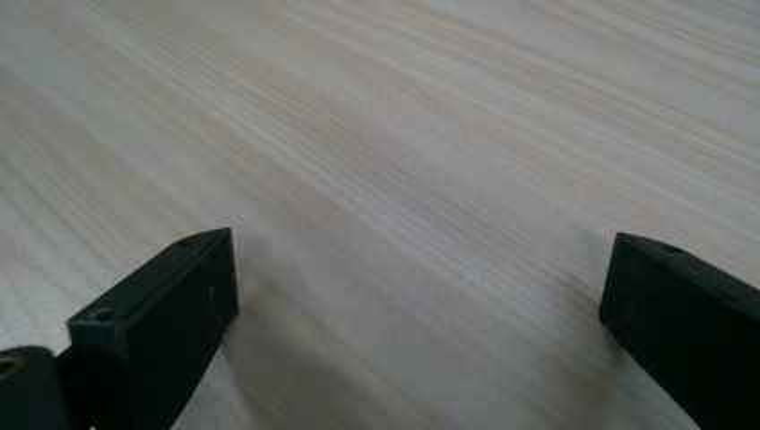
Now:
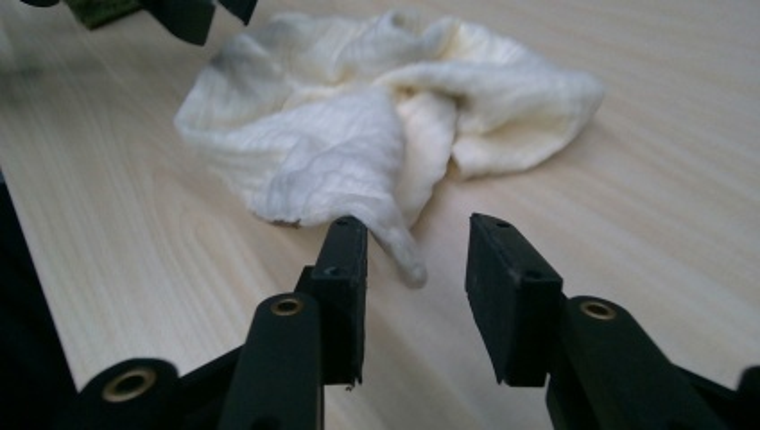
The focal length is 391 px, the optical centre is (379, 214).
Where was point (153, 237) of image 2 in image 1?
out of view
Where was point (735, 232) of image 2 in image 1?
[649, 79]
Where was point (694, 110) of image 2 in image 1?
out of view
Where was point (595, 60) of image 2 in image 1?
out of view
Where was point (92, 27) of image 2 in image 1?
out of view
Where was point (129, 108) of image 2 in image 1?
out of view
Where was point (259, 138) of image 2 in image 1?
out of view
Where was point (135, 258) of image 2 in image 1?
out of view
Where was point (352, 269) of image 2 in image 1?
on the gripper
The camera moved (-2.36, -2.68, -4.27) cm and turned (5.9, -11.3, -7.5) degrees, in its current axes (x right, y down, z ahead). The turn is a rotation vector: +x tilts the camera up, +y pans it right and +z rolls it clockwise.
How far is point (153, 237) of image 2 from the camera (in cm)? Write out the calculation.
Match in image 1: out of view, so can't triangulate
Depth by eye ≈ 19.0 cm
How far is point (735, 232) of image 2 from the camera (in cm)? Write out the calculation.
Match in image 1: (649, 79)
Lens distortion: small
Without the rotation = (649, 79) rotated by (-5.9, 11.3, 7.5) degrees = (788, 149)
Disparity in y = 149 − 232 = -83 px
Pixels from centre = 149 − 214 = -65 px
Depth = (focal length × move down − pixels from centre × move ahead) / disparity = (391 × (-2.68) − (-65) × (-4.27)) / (-83) = (-1047.88 − 277.55) / (-83) = -1325.43 / (-83) = 16.0 cm
